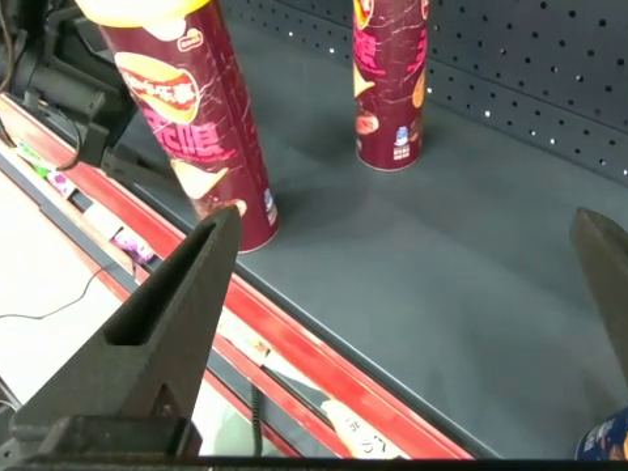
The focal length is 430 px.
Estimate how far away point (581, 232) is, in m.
0.12
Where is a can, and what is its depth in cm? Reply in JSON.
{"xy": [165, 34], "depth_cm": 19.9}
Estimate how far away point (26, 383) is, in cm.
124.8
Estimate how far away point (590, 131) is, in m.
0.40
